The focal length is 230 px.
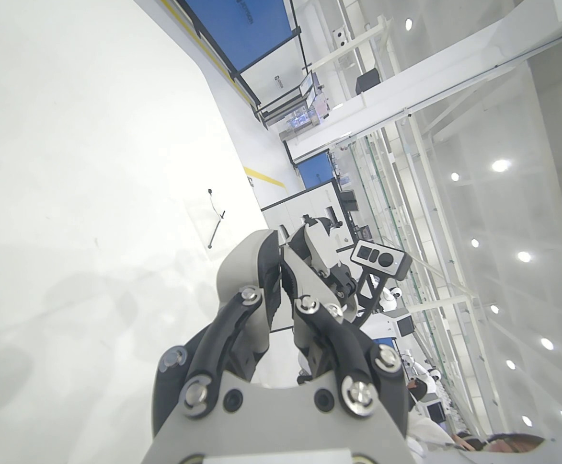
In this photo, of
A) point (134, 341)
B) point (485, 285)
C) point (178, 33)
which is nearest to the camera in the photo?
point (134, 341)

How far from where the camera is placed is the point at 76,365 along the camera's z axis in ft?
0.444

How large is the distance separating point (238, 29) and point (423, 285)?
5205mm

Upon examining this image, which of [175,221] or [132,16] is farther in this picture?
[132,16]

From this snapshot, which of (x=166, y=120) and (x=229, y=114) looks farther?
(x=229, y=114)

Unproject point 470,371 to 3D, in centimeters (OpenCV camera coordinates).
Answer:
(384.5, 282.1, 412.9)

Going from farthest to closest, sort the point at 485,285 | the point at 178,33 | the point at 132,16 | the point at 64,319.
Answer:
the point at 485,285, the point at 178,33, the point at 132,16, the point at 64,319

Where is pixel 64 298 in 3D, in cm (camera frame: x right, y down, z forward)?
(-15.1, 4.6, 14.6)

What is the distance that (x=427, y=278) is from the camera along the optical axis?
4561mm

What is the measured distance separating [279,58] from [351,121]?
129.2cm

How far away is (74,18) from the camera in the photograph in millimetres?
244

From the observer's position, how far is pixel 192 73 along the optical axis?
1.593ft

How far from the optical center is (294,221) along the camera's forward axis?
3.847 ft

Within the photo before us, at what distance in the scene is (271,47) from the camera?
250.6cm

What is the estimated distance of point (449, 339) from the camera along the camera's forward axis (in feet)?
13.881

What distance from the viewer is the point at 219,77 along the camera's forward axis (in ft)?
7.497

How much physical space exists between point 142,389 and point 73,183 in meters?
0.180

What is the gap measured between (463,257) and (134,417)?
208.62 inches

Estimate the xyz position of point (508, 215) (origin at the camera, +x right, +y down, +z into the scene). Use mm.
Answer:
(3111, -229, 2939)

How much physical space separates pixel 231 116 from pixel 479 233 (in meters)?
4.138

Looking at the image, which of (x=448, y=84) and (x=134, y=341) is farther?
(x=448, y=84)

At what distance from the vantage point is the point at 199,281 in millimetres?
272

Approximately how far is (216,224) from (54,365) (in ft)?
0.830
